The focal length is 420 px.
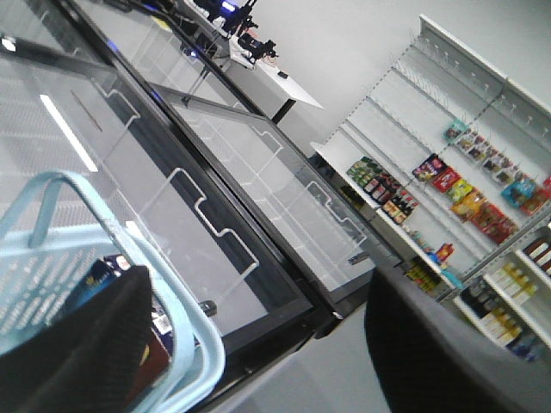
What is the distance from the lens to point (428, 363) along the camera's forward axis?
0.281ft

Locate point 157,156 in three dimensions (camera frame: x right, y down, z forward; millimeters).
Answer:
(-286, -84, 1130)

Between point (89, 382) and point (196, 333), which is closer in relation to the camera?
point (89, 382)

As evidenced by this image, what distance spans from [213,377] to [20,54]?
106.0 cm

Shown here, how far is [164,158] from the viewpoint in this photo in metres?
1.122

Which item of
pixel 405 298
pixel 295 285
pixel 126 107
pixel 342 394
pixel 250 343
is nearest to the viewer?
pixel 405 298

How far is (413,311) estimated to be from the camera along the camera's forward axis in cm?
9.3

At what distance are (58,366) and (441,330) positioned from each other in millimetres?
70

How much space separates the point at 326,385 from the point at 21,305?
84.15 inches

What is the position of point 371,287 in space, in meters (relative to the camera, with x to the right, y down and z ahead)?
(0.029, 0.028, 0.118)

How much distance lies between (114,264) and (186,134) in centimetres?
85.5

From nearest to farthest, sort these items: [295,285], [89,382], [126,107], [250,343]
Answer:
[89,382] → [250,343] → [295,285] → [126,107]

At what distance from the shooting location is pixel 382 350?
0.108m

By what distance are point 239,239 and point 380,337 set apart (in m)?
0.912

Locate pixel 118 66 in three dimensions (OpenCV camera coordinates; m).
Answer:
(-0.456, -0.376, 1.330)

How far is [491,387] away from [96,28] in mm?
1589

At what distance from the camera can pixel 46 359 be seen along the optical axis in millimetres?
71

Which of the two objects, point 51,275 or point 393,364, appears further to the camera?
point 51,275

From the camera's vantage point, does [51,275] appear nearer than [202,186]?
Yes

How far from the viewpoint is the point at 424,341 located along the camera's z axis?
0.286 feet

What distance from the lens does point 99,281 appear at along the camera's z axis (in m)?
0.387

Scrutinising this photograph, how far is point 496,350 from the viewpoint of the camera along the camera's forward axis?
0.080 metres

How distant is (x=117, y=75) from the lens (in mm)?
1278
